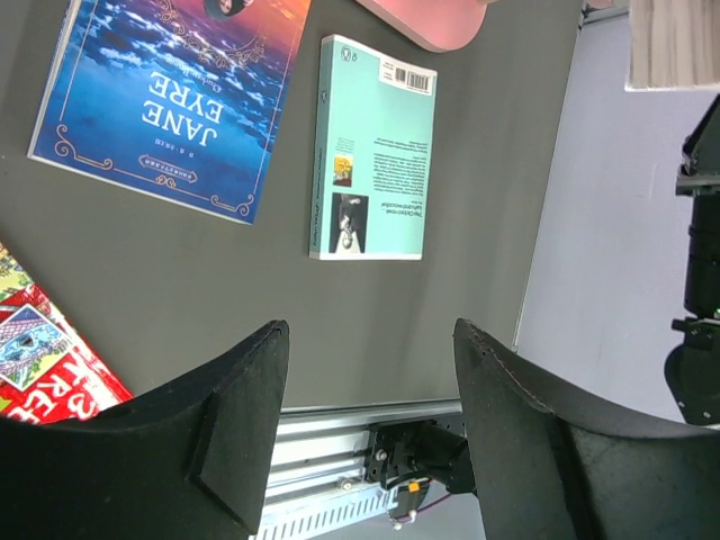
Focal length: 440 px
Query: Facing the camera, which way do I nudge the red book @ (56, 379) so it gets nearer the blue Jane Eyre book @ (165, 90), my left or right?
Result: left
Query: When shrinking the frame from the left edge only, which survives the crop longest, the red book @ (56, 379) or the blue Jane Eyre book @ (165, 90)?
Result: the blue Jane Eyre book
Query: If paint floods the photo upward from the bottom, does the red book @ (56, 379) stay clear of it longer than the blue Jane Eyre book @ (165, 90)?
Result: no
